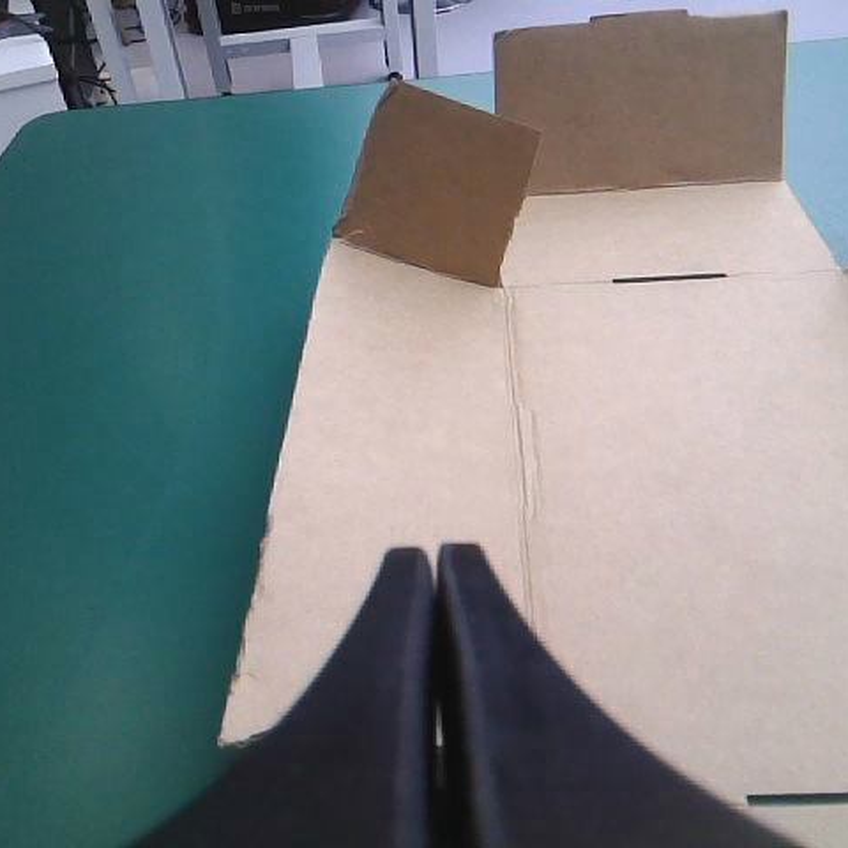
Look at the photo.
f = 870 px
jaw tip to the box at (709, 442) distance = 28.7 centimetres.
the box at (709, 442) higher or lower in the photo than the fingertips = Higher.
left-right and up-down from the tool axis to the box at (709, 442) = Right 12.3 centimetres, down 8.8 centimetres.
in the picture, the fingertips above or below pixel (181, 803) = Above.
